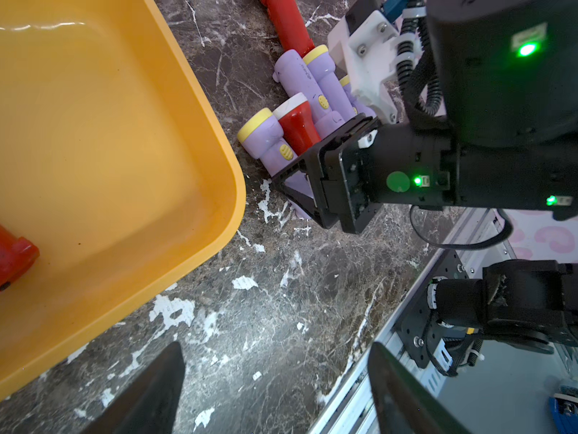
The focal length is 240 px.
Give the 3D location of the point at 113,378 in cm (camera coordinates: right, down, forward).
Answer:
(-13.4, 11.5, 17.8)

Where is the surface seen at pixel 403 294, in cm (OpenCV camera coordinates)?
(16.4, 10.5, 36.2)

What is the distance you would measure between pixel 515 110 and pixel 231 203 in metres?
0.17

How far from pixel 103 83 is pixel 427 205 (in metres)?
0.28

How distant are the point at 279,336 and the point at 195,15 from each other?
1.150ft

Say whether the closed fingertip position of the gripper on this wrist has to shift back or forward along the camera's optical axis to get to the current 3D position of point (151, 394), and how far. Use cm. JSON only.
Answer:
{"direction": "back", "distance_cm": 2.6}

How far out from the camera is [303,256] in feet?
0.94

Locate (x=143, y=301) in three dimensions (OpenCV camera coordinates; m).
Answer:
(-0.086, 0.047, 0.138)

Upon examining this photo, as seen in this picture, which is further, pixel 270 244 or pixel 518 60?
pixel 270 244

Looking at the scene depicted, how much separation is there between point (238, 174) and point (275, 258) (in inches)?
4.45

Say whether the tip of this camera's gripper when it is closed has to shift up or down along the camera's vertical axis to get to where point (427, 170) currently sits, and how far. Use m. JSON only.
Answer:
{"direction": "up", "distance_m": 0.077}

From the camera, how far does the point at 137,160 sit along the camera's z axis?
0.697ft

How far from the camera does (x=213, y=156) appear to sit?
0.639 ft

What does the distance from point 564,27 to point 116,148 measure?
27.2cm

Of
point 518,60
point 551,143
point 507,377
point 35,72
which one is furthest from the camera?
point 507,377

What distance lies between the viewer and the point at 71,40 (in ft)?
0.66

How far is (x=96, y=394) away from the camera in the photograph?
0.17m

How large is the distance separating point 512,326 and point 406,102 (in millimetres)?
301

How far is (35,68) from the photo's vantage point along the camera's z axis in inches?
7.25

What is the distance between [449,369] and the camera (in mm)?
347

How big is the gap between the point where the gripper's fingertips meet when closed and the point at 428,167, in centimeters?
13.5

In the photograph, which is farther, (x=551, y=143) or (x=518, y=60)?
(x=551, y=143)

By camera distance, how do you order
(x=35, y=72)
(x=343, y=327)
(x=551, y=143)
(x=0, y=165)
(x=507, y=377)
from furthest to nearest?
(x=507, y=377) → (x=343, y=327) → (x=35, y=72) → (x=0, y=165) → (x=551, y=143)

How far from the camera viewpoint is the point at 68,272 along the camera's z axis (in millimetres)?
173

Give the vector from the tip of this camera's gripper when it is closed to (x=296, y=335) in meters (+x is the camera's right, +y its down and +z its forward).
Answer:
(0.012, 0.069, 0.167)

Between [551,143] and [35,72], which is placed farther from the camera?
[35,72]

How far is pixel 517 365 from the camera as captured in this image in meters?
0.47
